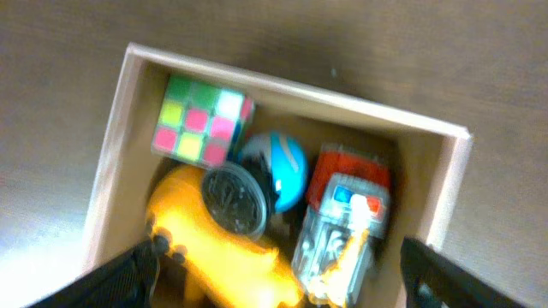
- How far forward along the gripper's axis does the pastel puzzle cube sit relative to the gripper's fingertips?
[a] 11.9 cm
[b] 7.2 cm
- a
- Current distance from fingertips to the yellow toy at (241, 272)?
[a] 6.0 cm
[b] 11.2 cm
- b
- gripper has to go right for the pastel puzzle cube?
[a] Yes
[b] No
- b
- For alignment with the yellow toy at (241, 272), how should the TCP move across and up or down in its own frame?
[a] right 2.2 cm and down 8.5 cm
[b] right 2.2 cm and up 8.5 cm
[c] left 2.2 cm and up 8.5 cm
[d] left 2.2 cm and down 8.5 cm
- d
